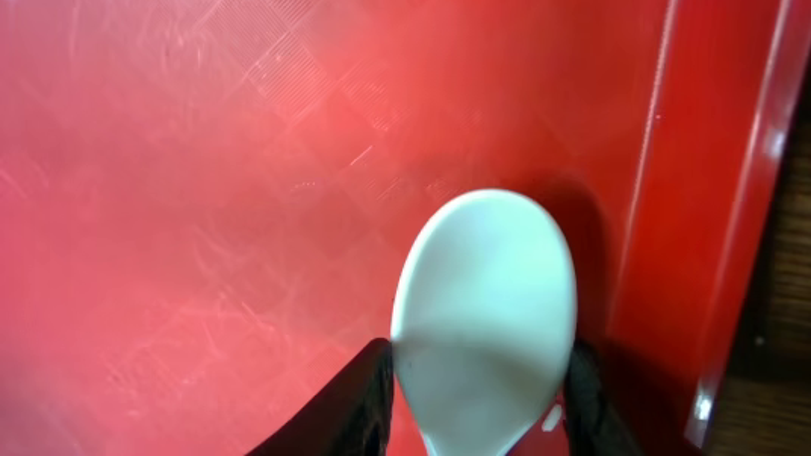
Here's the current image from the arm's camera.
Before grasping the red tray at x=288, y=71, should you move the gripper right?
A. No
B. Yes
A. No
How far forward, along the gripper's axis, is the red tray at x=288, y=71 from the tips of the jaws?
19 millimeters
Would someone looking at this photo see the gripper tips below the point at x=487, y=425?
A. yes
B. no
B. no
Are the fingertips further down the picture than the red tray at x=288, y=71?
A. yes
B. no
A. yes
